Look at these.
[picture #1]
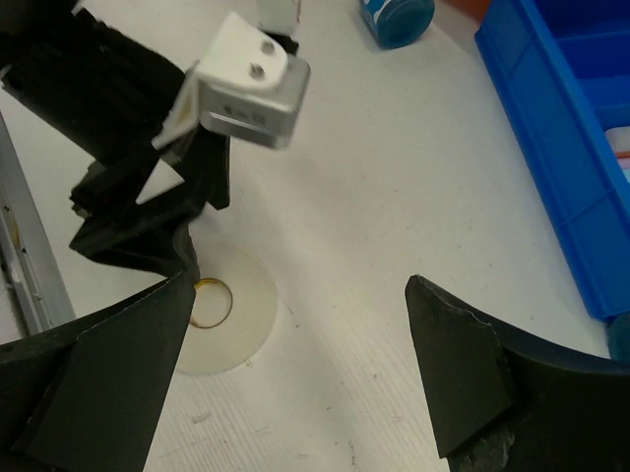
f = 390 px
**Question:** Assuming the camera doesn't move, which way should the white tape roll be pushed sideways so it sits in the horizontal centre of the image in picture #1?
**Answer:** right

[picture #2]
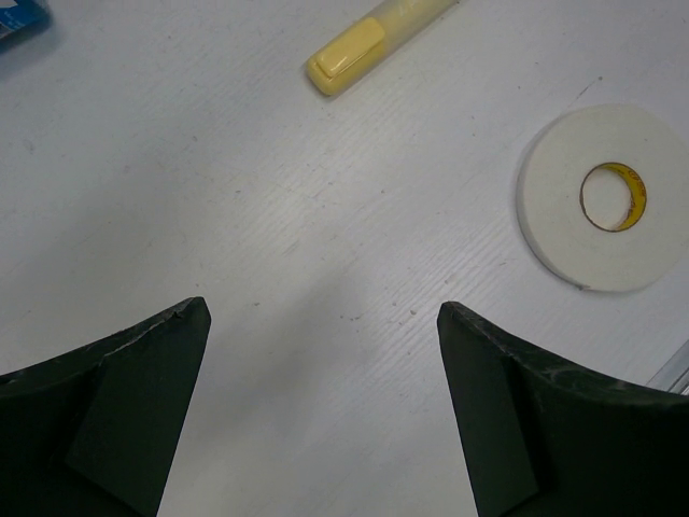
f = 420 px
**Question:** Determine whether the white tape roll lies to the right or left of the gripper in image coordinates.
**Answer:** right

